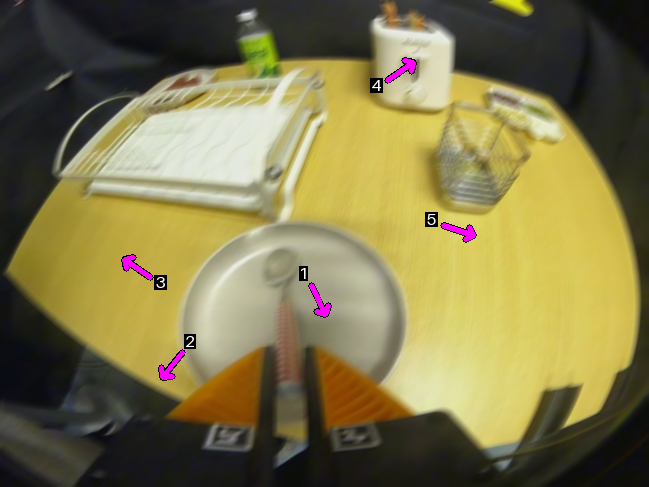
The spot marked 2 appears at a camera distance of 21.6 centimetres.
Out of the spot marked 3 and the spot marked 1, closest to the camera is the spot marked 1.
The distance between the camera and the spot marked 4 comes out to 29.9 centimetres.
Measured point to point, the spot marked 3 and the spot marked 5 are 41.0 centimetres apart.
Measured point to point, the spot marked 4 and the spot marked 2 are 53.2 centimetres apart.
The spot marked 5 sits 26.8 centimetres from the camera.
